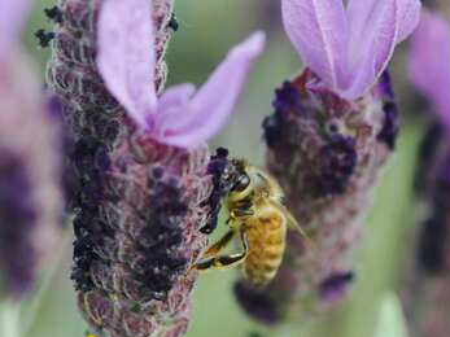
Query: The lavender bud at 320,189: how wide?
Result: The lavender bud at 320,189 is approximately 0.4 inches in width.
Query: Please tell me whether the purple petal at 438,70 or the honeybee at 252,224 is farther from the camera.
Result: In terms of distance to the camera, between the purple petal at 438,70 and the honeybee at 252,224 the larger belongs to the purple petal.
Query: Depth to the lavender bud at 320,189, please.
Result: In this image, the depth of the lavender bud at 320,189 is roughly 8.0 inches.
